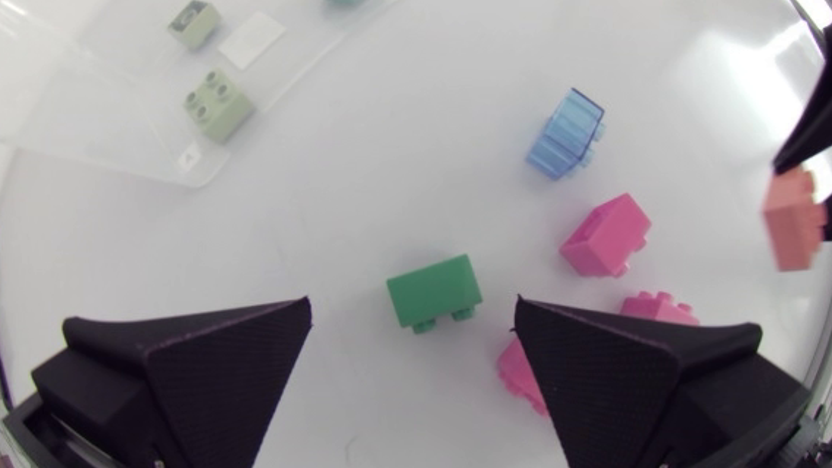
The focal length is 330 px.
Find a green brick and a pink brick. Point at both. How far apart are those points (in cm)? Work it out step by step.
Green brick: at (435, 291), depth ≈ 11.8 cm
Pink brick: at (518, 376), depth ≈ 11.1 cm
Difference in the image plane ≈ 4.6 cm
Depth difference = 11.8 − 11.1 = 0.7 cm
Total distance = √(difference in the image plane² + depth difference²) = √(4.6² + 0.7²) = 4.7 cm
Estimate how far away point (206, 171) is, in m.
0.165
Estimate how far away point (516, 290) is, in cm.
14.6
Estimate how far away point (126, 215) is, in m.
0.167
